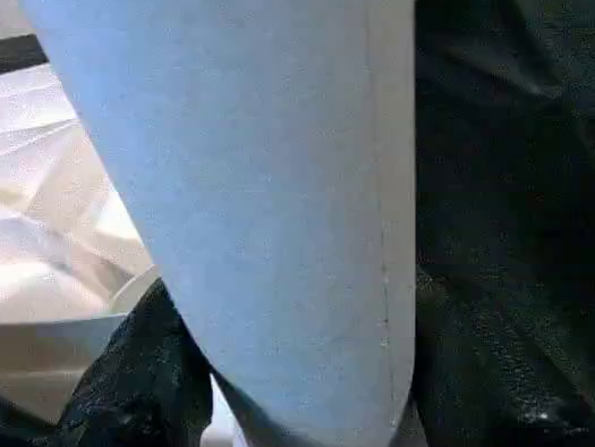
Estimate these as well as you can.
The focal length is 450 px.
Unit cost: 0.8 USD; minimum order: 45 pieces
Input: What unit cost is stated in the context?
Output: 0.8 USD
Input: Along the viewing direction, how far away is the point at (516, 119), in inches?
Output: 12.2 in
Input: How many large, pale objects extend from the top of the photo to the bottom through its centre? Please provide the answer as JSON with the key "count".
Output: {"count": 1}
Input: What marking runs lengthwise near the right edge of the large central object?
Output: A thin, seam-like line
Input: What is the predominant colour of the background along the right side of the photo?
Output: Black
